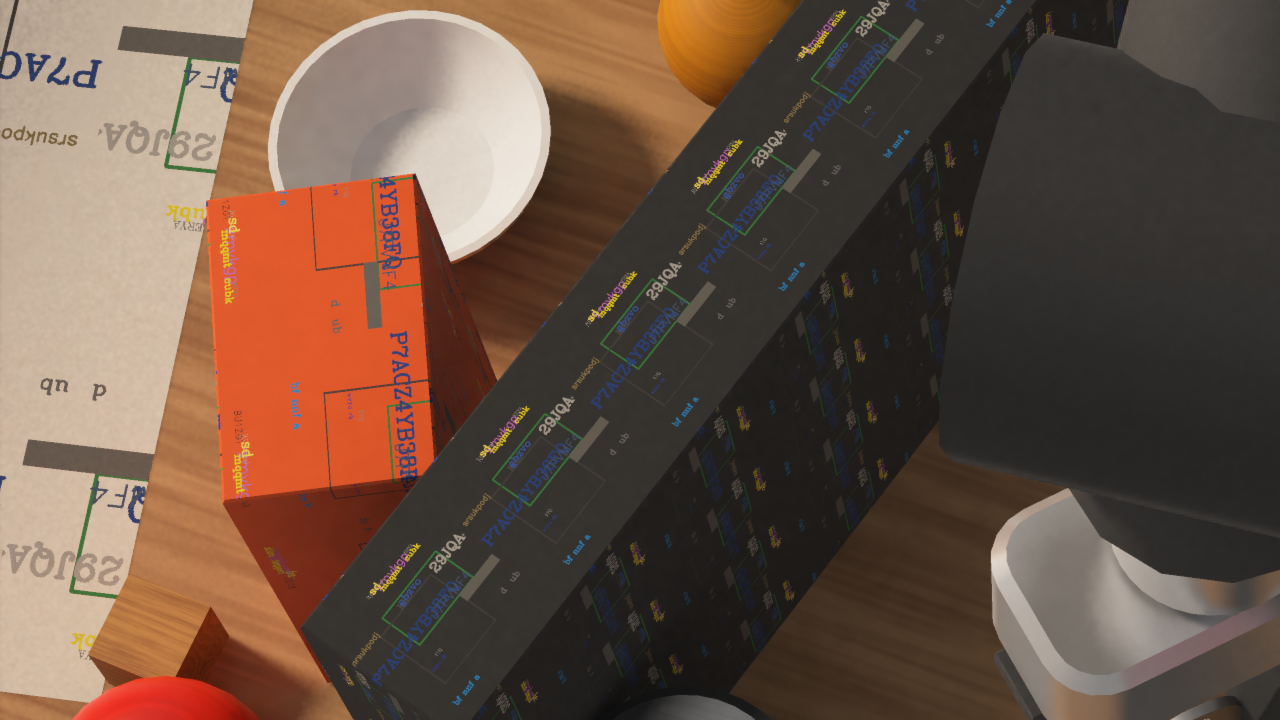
Operator: the depth at the block located at (157, 635), in cm?
Robot: around 144cm
Operator: Does point (98, 469) lie beyond 200cm of the camera? Answer yes or no.
Robot: no
Operator: Report the depth value at point (853, 385). Use cm.
Robot: around 136cm
Operator: depth from camera for the box located at (332, 369)
Use cm.
Robot: around 131cm
Operator: Determine whether the bowl located at (419, 120) is located at a distance greater than 200cm from the camera. Answer yes or no.
Robot: no
Operator: How far is point (112, 498) from me, looking through this camera, in cm?
Robot: around 149cm
